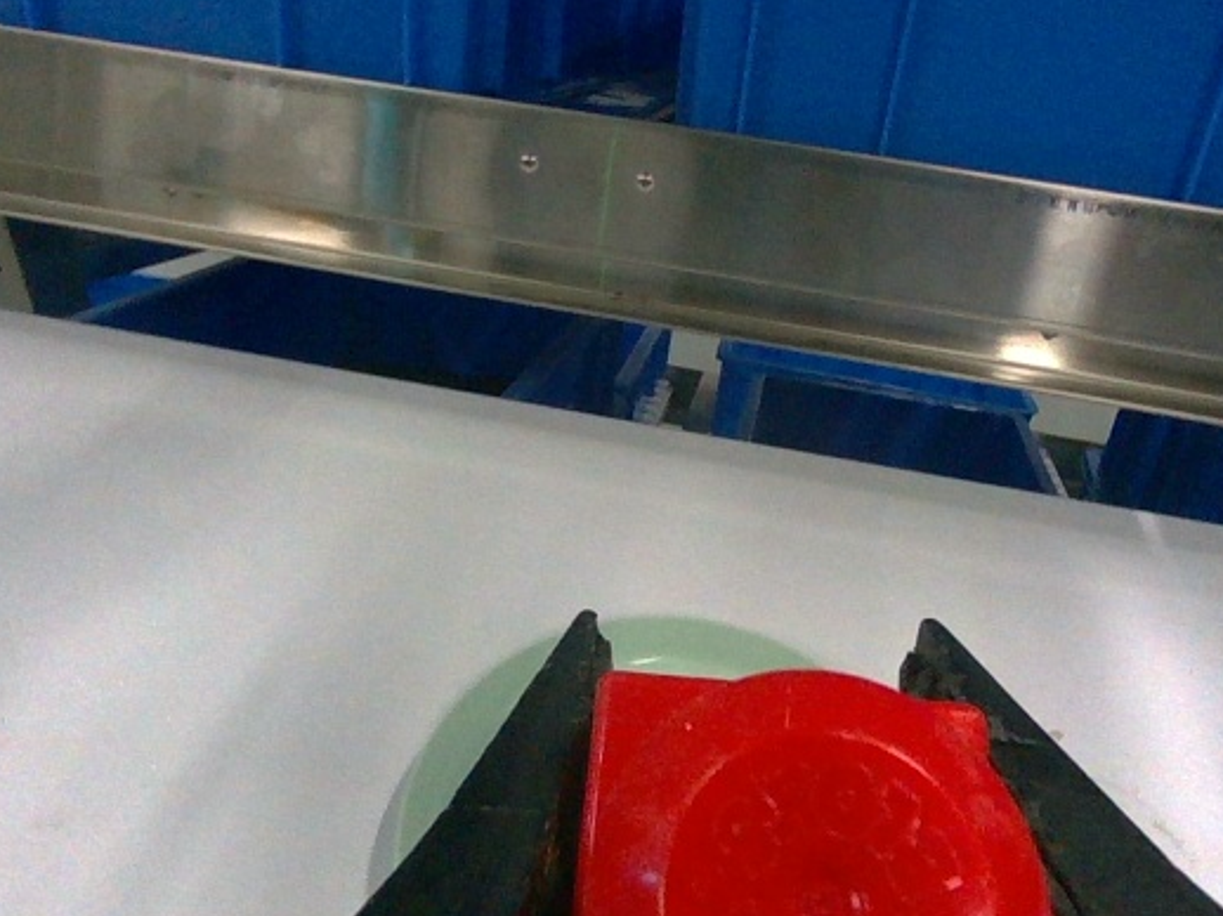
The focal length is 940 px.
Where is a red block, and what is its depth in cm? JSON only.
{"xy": [808, 839], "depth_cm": 6.4}
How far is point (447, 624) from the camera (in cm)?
40.3
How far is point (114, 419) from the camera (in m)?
0.499
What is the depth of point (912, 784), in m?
0.066
